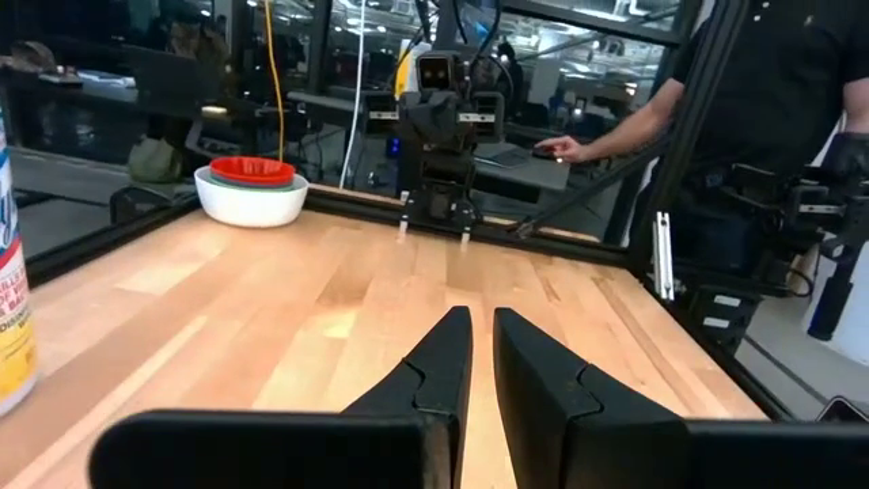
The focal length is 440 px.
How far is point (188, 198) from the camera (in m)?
0.65
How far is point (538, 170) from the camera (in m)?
1.24
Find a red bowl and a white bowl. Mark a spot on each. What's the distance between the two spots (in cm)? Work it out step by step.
Red bowl: at (239, 169), depth ≈ 66.9 cm
White bowl: at (249, 208), depth ≈ 61.0 cm
Gap across the image ≈ 7.7 cm
Depth gap = 66.9 - 61.0 = 5.9 cm
Distance = sqrt(gap across the image^2 + depth gap^2) = sqrt(7.7^2 + 5.9^2) = 9.7 cm
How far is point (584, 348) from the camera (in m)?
0.49
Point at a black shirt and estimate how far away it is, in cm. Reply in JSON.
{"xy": [801, 49], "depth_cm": 82.0}
